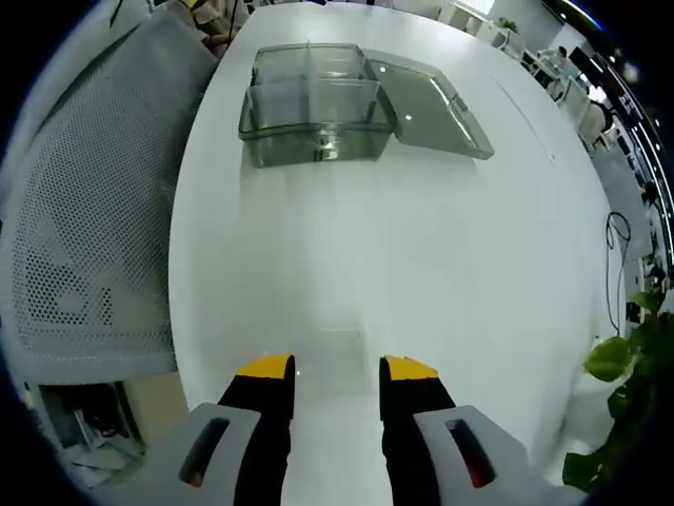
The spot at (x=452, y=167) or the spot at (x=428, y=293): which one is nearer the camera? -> the spot at (x=428, y=293)
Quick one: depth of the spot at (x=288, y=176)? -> 170 mm
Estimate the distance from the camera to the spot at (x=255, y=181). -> 166 mm
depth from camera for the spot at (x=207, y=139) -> 173 mm
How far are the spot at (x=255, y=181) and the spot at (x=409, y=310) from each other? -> 157 mm
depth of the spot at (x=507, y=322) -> 160 mm
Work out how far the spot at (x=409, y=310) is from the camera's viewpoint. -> 155 mm
